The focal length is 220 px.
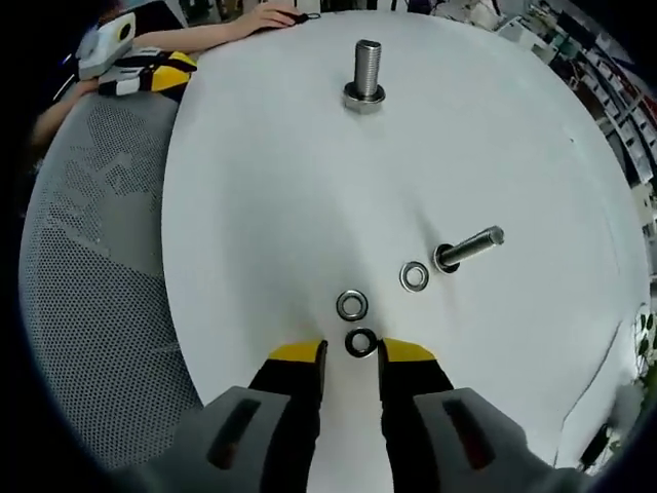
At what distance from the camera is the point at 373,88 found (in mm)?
146

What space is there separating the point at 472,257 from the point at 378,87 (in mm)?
162

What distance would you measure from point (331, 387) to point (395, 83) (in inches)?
11.08

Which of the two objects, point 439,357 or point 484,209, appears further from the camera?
point 484,209

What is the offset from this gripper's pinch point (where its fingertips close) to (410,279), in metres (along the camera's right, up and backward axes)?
(0.033, 0.034, -0.005)

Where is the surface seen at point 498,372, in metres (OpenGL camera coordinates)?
(0.122, -0.098, -0.113)

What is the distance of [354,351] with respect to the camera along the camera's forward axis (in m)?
0.12

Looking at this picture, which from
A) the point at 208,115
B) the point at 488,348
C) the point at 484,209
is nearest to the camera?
the point at 488,348

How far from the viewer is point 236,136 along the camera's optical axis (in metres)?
0.17

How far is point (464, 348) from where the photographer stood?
120 mm

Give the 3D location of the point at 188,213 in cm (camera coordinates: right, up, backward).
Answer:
(-12.7, 2.7, -14.8)

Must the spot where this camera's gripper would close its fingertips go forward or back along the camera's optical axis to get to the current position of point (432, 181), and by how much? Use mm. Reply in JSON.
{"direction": "forward", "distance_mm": 22}

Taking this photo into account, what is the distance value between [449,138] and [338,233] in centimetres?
13.5

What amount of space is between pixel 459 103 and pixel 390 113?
9.5cm

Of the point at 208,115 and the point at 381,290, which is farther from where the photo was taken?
the point at 208,115

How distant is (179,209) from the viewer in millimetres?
150

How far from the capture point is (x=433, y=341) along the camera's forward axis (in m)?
0.12

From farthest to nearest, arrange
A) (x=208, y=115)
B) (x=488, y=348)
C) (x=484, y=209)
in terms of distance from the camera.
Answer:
(x=208, y=115) → (x=484, y=209) → (x=488, y=348)

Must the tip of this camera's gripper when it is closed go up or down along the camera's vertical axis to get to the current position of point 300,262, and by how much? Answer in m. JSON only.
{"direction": "up", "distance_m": 0.045}

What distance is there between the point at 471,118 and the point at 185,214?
0.29m

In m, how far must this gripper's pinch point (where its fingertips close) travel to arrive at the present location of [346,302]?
0.02

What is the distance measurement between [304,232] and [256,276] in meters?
0.04

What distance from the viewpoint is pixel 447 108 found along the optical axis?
0.17 meters

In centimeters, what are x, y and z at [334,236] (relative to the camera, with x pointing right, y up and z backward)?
(-0.4, 0.6, -14.1)

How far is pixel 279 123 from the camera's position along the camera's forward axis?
0.548 ft

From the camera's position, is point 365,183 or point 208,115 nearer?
point 365,183

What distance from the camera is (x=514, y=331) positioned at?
12.0 centimetres
